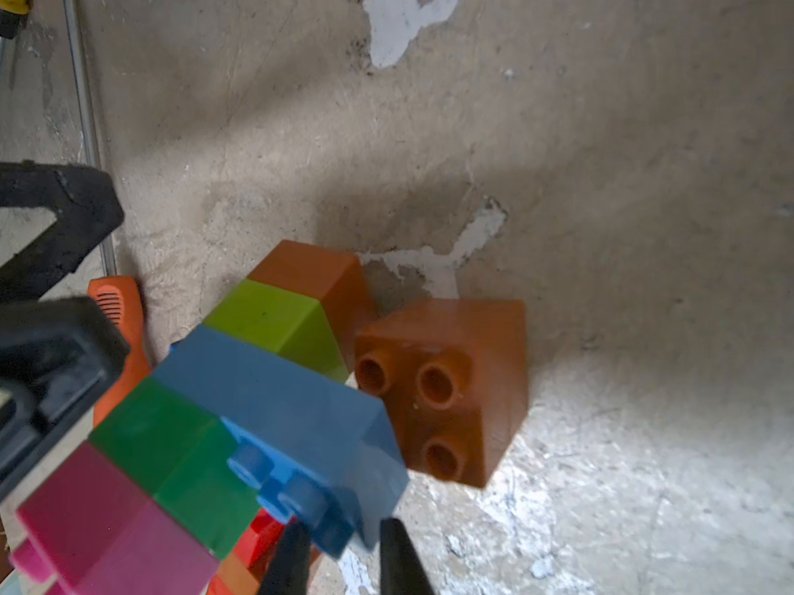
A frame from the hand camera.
<question>Horizontal and vertical move so the jaws point at the long blue brick at pixel (319,452)?</question>
<answer>left by 0.005 m, up by 0.023 m</answer>
<question>How far should the fingers shift up or down, in the wrist frame, to be in line with the orange-brown brick at pixel (442,356)?</question>
<answer>up by 0.036 m</answer>
<question>For alignment with the pink brick at pixel (130,564), would you move the gripper left or right?</question>
<answer>left</answer>
<question>Is the orange-brown brick at pixel (442,356) to the gripper's left or to its right?</question>
<answer>right</answer>
<question>Along the viewing direction, how far away is the long blue brick at pixel (319,452)?</question>
<answer>0.088 m</answer>
